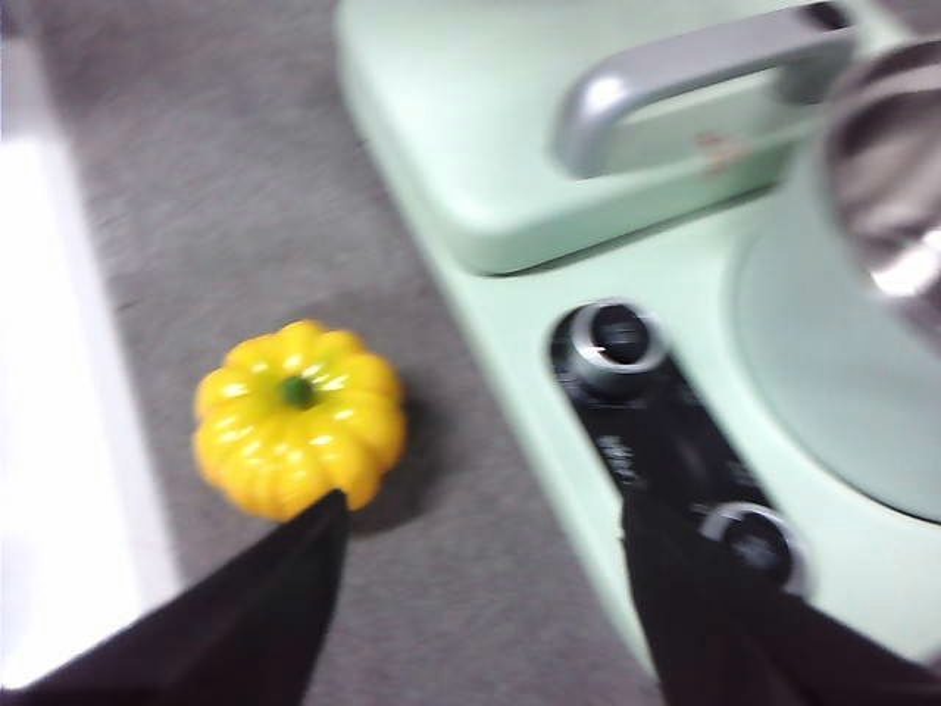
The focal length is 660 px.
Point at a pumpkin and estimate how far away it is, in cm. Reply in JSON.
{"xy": [299, 412], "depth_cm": 25.1}
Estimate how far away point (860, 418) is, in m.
0.217
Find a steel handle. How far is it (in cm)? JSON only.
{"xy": [809, 40], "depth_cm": 25.5}
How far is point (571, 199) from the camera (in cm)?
26.0
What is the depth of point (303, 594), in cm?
9.9
